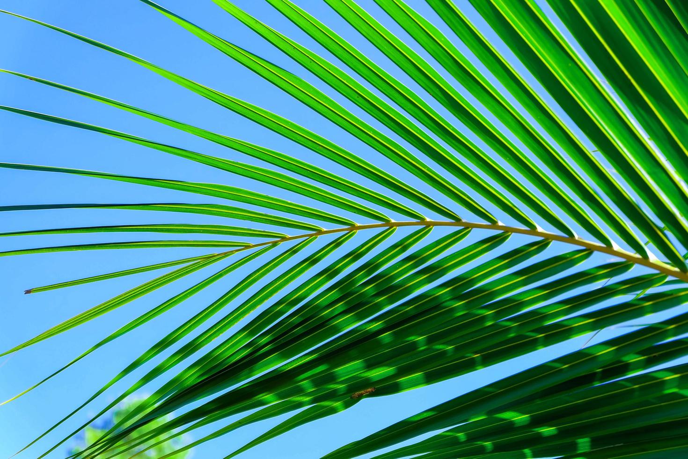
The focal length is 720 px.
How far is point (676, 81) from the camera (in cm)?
66.9
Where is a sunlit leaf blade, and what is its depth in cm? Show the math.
Location: (115, 274)
Edges: (24, 292), (212, 255)
Size in pixels = √((212 − 24)² + (292 − 255)²) = 192 px
Actual size ≈ 26.0 cm
Distance = focal length × actual size ÷ size in pixels = 720 × 26.0 ÷ 192 = 97.5 cm
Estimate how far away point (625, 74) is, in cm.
67.4
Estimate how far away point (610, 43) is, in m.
0.66
